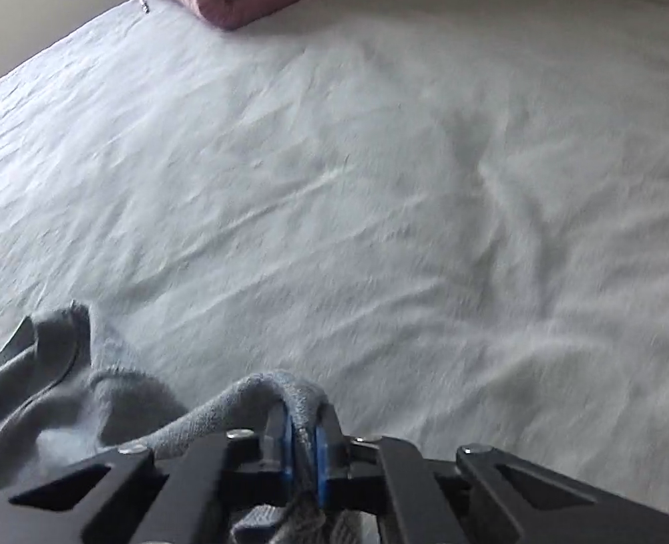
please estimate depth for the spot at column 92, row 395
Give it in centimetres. about 22.4 centimetres
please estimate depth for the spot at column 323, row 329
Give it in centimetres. about 25.2 centimetres
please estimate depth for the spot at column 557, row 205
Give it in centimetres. about 27.0 centimetres
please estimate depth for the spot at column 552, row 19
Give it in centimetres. about 41.2 centimetres
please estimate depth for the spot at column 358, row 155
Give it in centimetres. about 34.0 centimetres
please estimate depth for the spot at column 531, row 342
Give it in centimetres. about 21.9 centimetres
